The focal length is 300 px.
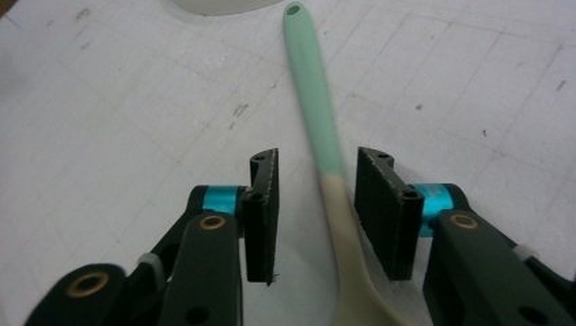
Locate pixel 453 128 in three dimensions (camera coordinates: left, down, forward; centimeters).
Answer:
(-6.0, -1.2, 10.7)

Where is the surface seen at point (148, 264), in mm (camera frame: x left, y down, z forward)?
(31, 23, 65)

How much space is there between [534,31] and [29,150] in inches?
11.85

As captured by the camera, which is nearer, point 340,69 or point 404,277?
point 404,277

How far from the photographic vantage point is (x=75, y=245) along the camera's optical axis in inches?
6.11

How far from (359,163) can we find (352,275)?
3.8cm

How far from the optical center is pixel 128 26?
23.2 cm

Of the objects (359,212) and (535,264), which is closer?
(535,264)

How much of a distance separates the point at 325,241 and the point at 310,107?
59mm

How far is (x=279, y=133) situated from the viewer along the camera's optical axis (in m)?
0.134

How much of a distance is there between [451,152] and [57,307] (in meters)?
0.114

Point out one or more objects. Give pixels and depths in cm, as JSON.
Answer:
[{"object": "spoon", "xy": [332, 178], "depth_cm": 11.5}]

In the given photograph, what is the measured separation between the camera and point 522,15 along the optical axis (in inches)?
4.48

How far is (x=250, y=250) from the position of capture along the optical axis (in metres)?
0.074

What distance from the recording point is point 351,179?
11.2 centimetres

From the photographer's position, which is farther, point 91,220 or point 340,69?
point 91,220

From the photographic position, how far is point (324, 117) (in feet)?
0.421

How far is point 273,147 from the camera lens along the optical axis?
0.435ft
